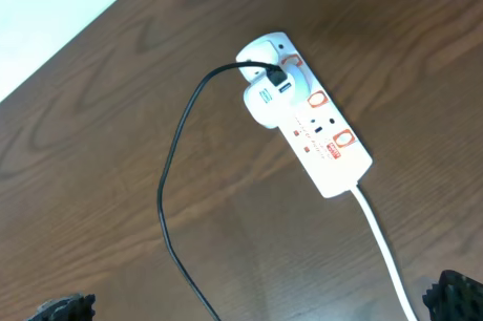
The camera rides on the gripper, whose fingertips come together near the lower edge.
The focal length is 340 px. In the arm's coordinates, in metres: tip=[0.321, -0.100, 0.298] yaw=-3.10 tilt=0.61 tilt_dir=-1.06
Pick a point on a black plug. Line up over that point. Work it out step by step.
Black plug: at (278, 77)
Spot straight below the gripper: (332, 247)
Gap right in the image ~ -0.047 m
Gap up in the image ~ 0.179 m
Image right, in the arm's axes = (cos(yaw), sin(yaw)) = (cos(-3.10), sin(-3.10)) = (-0.999, -0.042)
Image up, in the arm's axes = (-sin(yaw), cos(yaw)) = (0.042, -0.999)
Move = gap right * image right + gap up * image up = -0.047 * (-0.999, -0.042) + 0.179 * (0.042, -0.999) = (0.054, -0.177) m
Goal = tip + move = (0.321, -0.100) + (0.054, -0.177) = (0.375, -0.277) m
Distance to move = sqrt(0.054**2 + (-0.177)**2) = 0.185 m
Lined up to begin with (within 0.02 m)? 0.185 >= 0.02, so no
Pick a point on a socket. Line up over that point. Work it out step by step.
Socket: at (311, 120)
Spot straight below the gripper: (332, 247)
Gap right in the image ~ -0.018 m
Gap up in the image ~ 0.141 m
Image right, in the arm's axes = (cos(yaw), sin(yaw)) = (cos(-3.10), sin(-3.10)) = (-0.999, -0.042)
Image up, in the arm's axes = (-sin(yaw), cos(yaw)) = (0.042, -0.999)
Move = gap right * image right + gap up * image up = -0.018 * (-0.999, -0.042) + 0.141 * (0.042, -0.999) = (0.024, -0.140) m
Goal = tip + move = (0.321, -0.100) + (0.024, -0.140) = (0.345, -0.240) m
Distance to move = sqrt(0.024**2 + (-0.140)**2) = 0.142 m
Lined up to begin with (within 0.02 m)? 0.142 >= 0.02, so no
